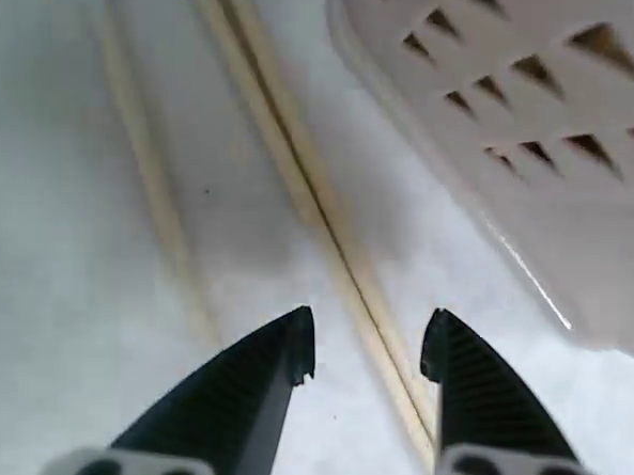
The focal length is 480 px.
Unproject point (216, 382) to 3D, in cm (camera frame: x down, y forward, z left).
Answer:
(3.1, 10.2, 2.1)

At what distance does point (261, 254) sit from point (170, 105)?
0.169 ft

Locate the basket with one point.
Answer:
(625, 201)

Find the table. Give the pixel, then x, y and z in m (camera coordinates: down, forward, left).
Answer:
(48, 94), at (-0.040, 0.139, 0.075)

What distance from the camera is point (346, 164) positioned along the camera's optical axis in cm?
15.3

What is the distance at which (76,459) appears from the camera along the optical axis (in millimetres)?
78

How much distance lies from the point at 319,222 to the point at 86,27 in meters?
0.086

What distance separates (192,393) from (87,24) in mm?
108

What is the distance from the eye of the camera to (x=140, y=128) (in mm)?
144

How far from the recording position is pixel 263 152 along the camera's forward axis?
0.149 m

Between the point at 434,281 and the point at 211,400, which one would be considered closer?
the point at 211,400

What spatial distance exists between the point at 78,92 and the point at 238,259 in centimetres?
6.5

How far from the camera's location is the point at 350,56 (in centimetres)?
15.0

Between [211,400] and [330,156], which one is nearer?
[211,400]

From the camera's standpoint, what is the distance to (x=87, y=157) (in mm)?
142

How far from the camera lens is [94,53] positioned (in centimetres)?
14.0

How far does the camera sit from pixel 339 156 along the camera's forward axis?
15.2 cm

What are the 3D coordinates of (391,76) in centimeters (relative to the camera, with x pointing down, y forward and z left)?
(-5.0, 14.8, -2.3)
